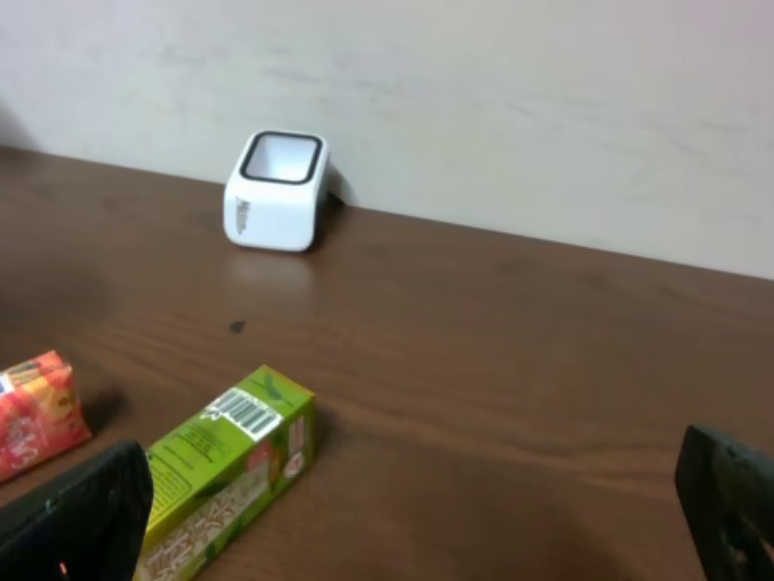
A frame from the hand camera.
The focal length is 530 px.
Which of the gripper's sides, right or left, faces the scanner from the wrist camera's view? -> left
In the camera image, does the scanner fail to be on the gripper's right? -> yes
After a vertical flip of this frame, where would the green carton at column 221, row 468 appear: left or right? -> left
